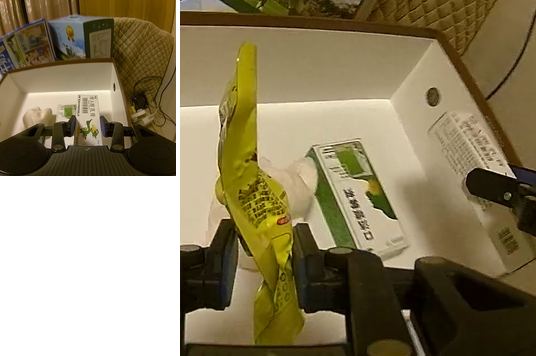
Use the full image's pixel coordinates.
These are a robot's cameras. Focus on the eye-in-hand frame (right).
Operator: How far is the open white box at (315, 64) from where the picture was taken? Report lengths in metres. Tell me briefly.
Robot: About 0.388 meters.
Operator: Camera distance of the spot at (244, 104)? Report lengths in metres. Tell me briefly.
Robot: 0.128 meters.
Operator: Could you estimate how far the small green-and-white carton at (359, 200) is from the camera? Report lengths in metres. Tell me briefly.
Robot: 0.372 meters from the camera.
